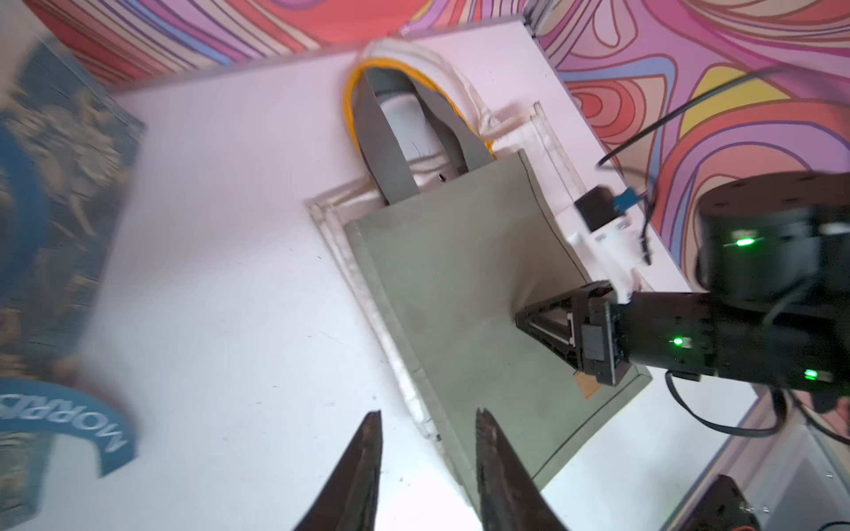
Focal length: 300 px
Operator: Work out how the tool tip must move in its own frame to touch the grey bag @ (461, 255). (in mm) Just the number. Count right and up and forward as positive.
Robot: 40, -58, 239
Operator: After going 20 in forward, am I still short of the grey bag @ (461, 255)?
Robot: no
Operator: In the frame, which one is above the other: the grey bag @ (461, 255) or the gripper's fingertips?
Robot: the grey bag @ (461, 255)
